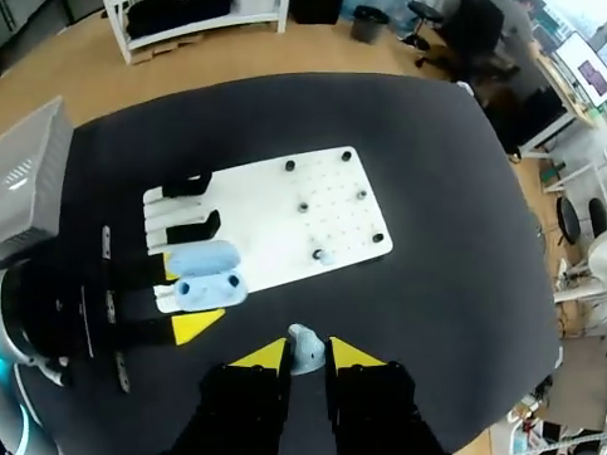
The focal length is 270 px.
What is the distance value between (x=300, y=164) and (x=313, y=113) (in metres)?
0.101

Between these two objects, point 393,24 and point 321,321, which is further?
point 393,24

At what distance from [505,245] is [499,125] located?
5.318 ft

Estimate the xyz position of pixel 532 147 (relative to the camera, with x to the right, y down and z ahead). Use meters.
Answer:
(1.686, -0.644, 1.374)

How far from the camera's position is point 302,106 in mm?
388

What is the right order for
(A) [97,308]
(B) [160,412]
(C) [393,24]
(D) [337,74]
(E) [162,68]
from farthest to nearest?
(C) [393,24]
(E) [162,68]
(D) [337,74]
(A) [97,308]
(B) [160,412]

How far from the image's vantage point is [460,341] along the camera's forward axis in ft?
0.986

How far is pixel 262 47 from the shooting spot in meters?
1.490

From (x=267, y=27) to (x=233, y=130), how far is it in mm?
1864

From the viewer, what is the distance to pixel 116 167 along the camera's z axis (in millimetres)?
320

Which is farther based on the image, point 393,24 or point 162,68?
point 393,24

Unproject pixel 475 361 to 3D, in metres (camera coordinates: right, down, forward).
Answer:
(0.251, 0.193, 0.293)

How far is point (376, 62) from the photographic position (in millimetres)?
1575

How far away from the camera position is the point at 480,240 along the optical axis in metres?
0.355

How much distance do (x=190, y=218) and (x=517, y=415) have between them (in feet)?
4.859

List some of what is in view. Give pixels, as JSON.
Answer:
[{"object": "small pale blue plastic earbud", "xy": [304, 348]}]

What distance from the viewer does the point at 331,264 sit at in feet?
1.011

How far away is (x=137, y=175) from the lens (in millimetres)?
321
